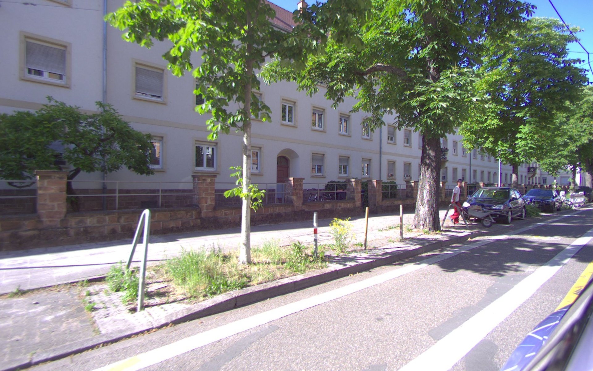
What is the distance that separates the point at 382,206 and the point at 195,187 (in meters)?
9.24

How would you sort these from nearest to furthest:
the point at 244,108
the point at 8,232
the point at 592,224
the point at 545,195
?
1. the point at 244,108
2. the point at 8,232
3. the point at 592,224
4. the point at 545,195

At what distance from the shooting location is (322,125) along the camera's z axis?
69.3ft

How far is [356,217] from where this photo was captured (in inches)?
499

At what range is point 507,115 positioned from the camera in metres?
17.8

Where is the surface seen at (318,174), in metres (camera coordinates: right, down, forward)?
(1.78, -0.51, 20.88)

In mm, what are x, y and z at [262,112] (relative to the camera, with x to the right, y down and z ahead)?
(-560, -1271, 5820)

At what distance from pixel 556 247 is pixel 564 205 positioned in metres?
20.6

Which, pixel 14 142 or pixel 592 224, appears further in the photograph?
pixel 592 224

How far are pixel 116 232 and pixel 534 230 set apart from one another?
1300cm

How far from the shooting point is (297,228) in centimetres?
948

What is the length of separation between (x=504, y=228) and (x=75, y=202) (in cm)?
1515

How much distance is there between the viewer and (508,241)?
27.0 feet

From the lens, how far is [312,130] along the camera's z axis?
20230 mm

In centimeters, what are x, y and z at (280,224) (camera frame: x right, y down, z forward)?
(-41, 138, 1035)

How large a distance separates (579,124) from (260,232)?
34.1 meters

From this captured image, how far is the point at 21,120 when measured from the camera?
8918mm

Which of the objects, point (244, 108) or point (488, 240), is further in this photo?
point (488, 240)

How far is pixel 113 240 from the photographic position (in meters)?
7.31

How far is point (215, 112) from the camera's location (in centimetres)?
540

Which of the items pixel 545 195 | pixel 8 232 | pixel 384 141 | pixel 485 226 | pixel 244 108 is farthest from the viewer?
pixel 384 141

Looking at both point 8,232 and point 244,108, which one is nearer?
point 244,108

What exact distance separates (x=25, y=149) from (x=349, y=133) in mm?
18785
